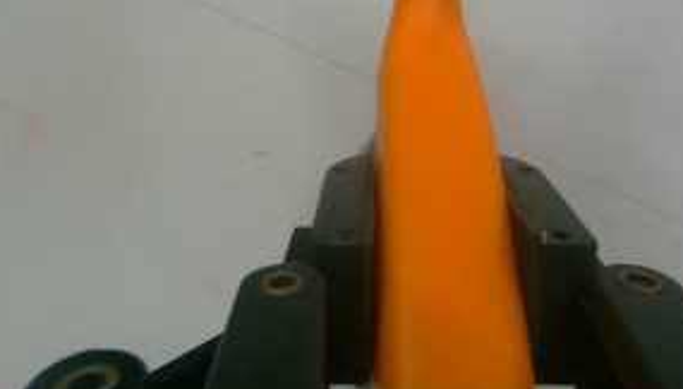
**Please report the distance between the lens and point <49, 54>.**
roughly 25.8 cm

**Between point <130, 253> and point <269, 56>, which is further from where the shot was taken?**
point <269, 56>

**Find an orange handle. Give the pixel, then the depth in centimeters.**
<439, 243>, 8.4 cm

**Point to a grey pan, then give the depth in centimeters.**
grey pan not found

